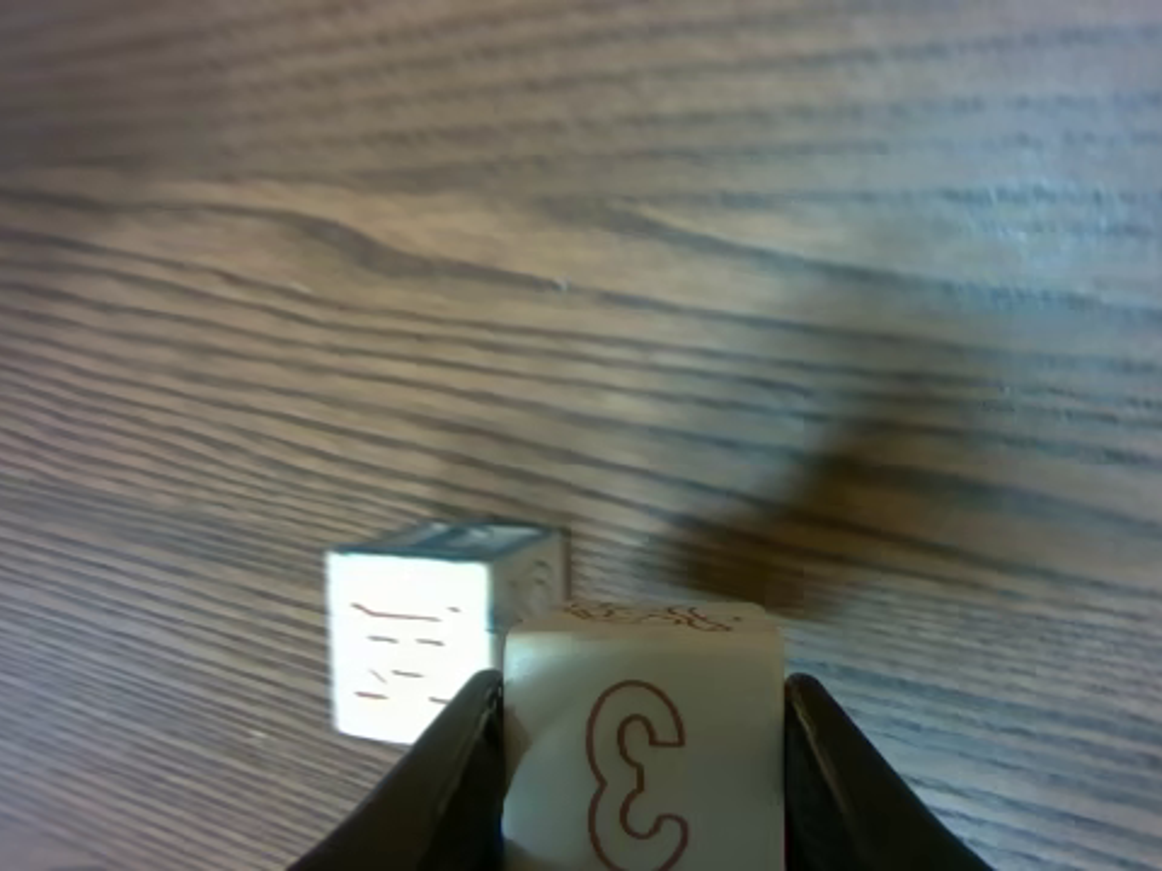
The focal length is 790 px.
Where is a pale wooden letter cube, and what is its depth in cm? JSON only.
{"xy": [640, 685], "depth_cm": 8.3}
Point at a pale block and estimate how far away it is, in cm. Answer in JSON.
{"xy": [432, 591], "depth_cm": 12.0}
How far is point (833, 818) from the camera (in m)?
0.07
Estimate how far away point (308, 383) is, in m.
0.16
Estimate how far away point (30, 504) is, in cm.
18.8
